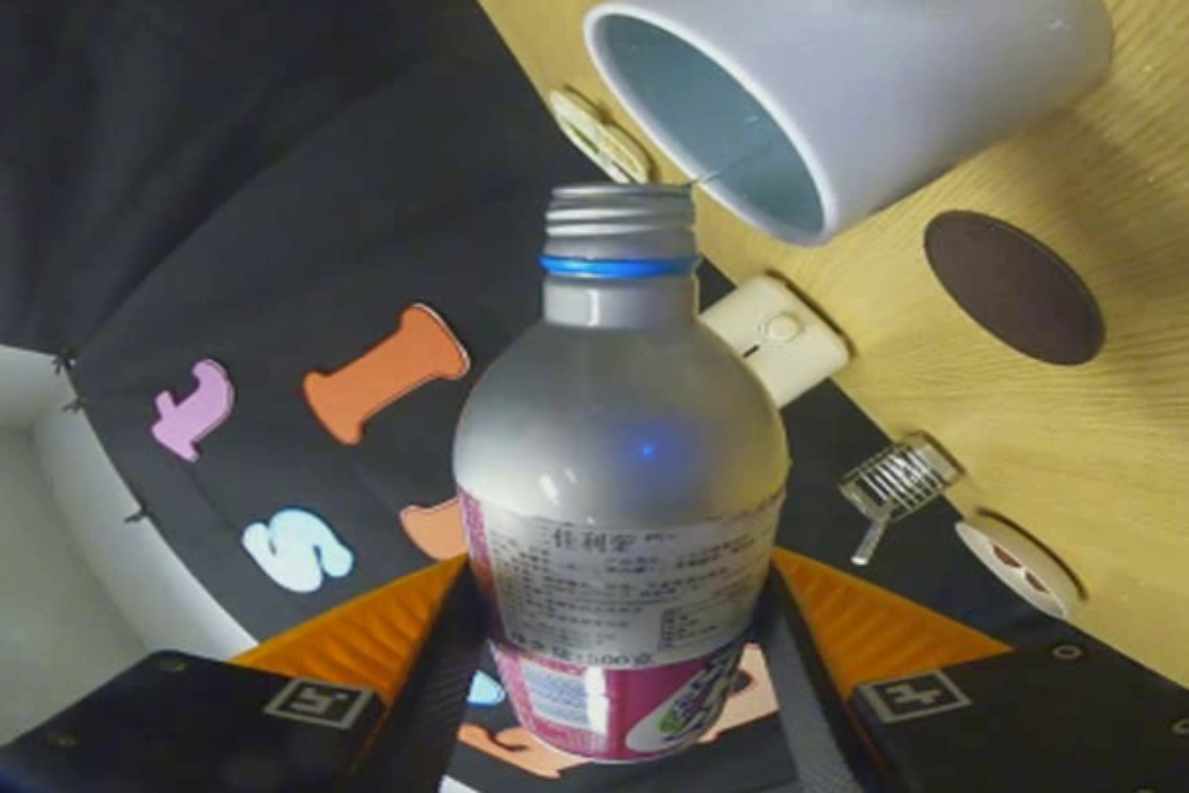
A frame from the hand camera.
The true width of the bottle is 58 mm.
